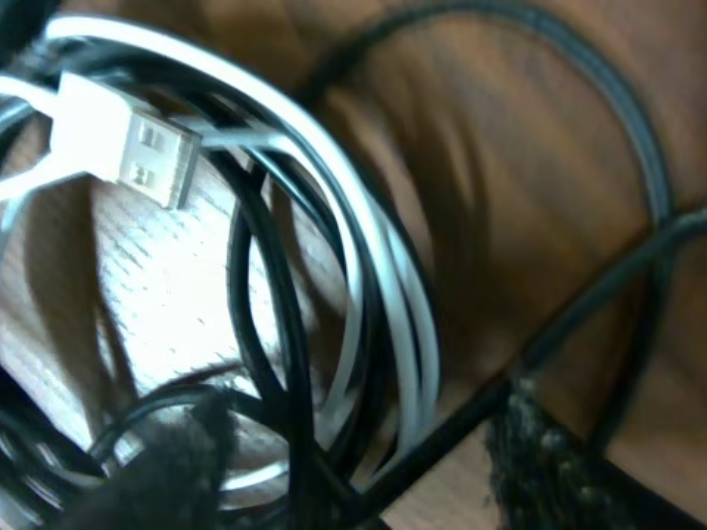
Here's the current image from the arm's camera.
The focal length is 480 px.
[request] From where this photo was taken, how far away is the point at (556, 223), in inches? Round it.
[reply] 4 in, roughly.
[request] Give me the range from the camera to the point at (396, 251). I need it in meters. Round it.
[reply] Maybe 0.08 m.
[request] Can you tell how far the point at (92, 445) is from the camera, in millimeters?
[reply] Around 126 mm.
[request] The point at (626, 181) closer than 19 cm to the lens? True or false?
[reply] true
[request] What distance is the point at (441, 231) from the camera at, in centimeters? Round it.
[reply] 10 cm.
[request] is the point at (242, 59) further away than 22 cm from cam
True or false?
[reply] false
